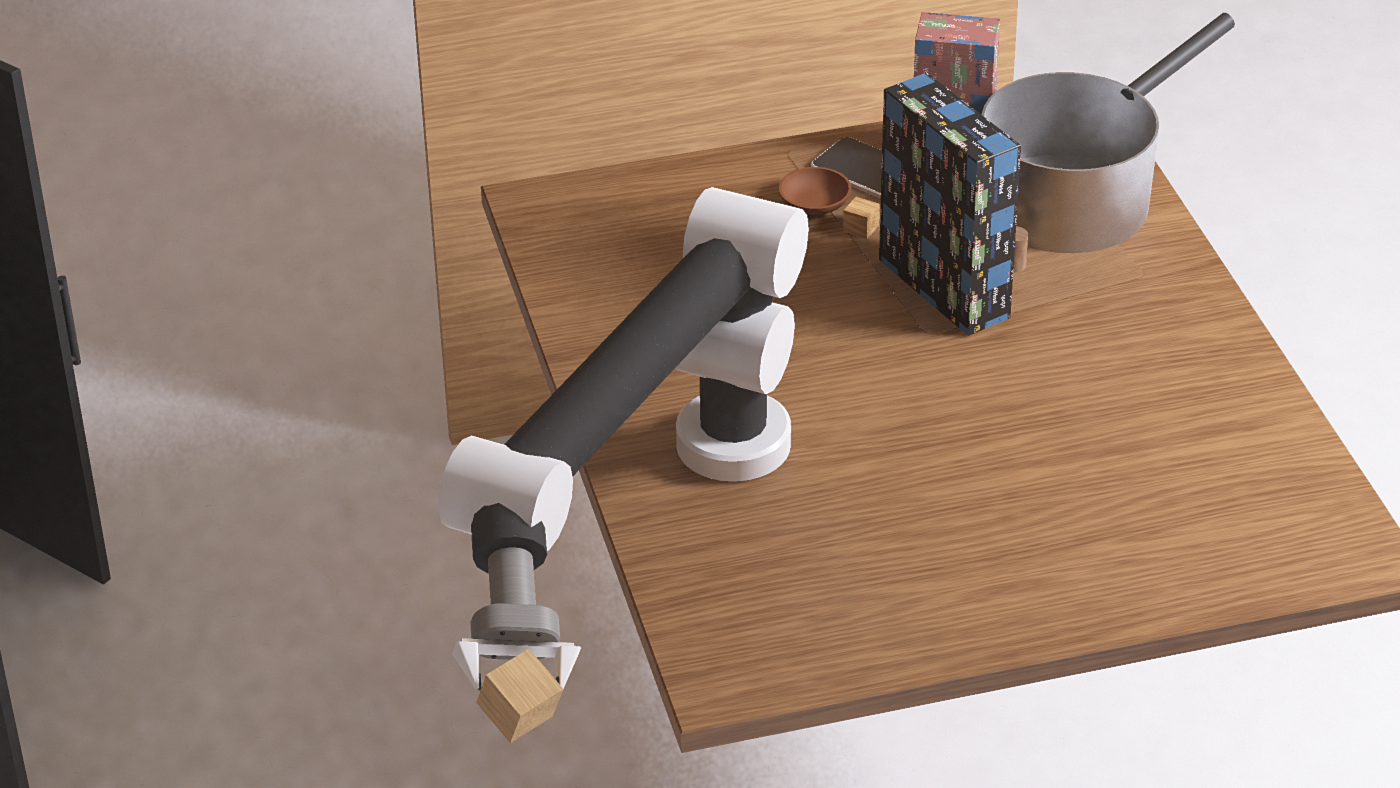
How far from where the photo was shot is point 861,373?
3365 mm

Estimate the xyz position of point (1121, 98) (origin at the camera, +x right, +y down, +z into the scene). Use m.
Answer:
(0.485, -0.340, 3.595)

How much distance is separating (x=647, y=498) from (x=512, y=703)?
0.43 metres

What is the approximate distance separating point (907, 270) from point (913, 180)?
0.410 ft

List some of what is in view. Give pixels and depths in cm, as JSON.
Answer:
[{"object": "box", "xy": [948, 202], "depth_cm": 334.5}, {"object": "cube", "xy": [519, 695], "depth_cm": 283.5}]

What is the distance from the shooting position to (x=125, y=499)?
4.24m

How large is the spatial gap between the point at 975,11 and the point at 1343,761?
1078 millimetres

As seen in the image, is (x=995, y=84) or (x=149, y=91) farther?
(x=149, y=91)

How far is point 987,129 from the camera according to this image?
3.31 meters

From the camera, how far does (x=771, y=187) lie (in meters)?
3.64

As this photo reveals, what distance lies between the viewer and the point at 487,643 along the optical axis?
2.88 metres

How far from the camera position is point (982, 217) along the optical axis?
331.8cm

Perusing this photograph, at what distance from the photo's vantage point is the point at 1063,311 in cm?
344.6

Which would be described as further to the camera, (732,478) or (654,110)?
(654,110)

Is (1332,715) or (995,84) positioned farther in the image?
(1332,715)

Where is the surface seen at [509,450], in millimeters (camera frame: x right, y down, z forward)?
(-182, 54, 2977)

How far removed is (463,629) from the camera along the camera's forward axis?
13.218 ft

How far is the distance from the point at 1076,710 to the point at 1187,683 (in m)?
0.15
